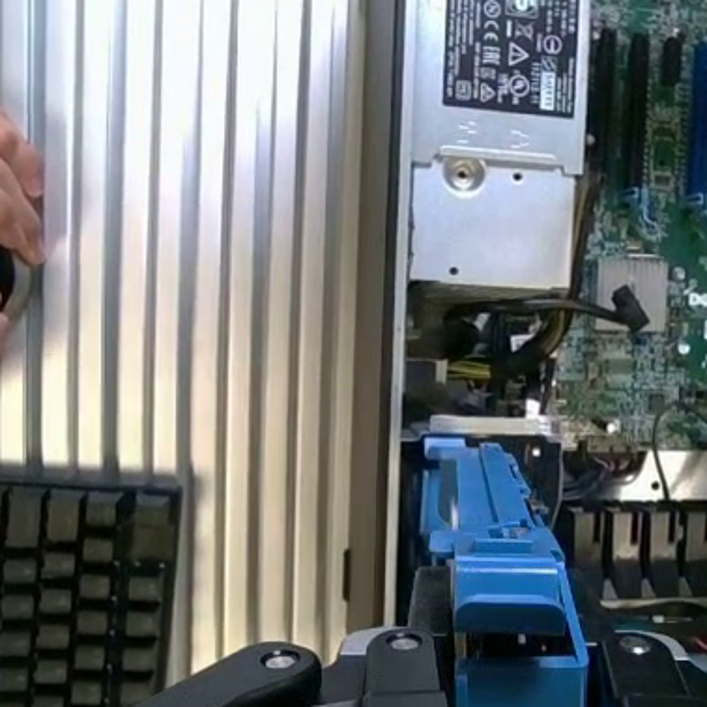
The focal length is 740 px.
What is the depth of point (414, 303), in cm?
30.5
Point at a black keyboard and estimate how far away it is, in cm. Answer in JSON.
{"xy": [47, 588], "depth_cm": 38.9}
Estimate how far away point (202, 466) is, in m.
0.43
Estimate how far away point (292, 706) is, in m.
0.10
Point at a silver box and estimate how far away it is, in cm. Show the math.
Pixel: (496, 173)
Edge pixels: (413, 107), (587, 113)
Apparent span = sqrt((587 - 413)^2 + (113 - 107)^2) = 174 px
Real span ≈ 6.7 cm
Distance = focal length * real span / apparent span = 740 * 6.7 / 174 = 28.5 cm
